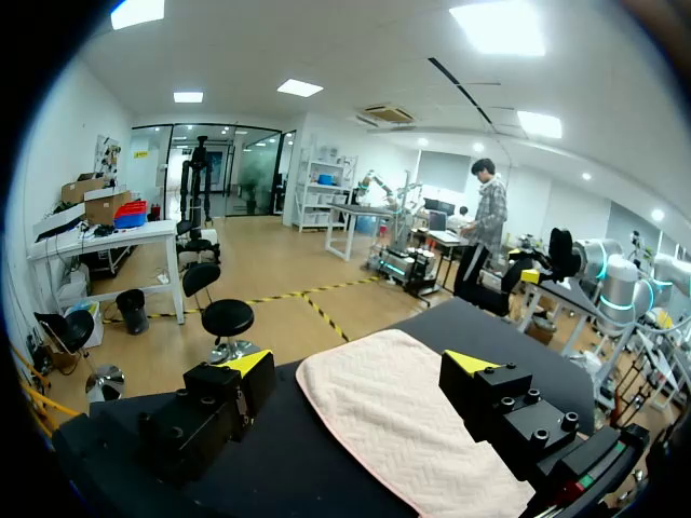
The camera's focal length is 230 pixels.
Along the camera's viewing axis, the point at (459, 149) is 11.8 ft out.
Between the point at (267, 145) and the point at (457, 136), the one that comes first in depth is the point at (457, 136).
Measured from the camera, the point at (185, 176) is 5.7 ft away.
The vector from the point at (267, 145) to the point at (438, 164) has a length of 11.4 ft.
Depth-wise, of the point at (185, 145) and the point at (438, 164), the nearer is the point at (185, 145).
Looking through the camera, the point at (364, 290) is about 7.5 ft away.
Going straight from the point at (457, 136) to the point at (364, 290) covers 9.7 ft.
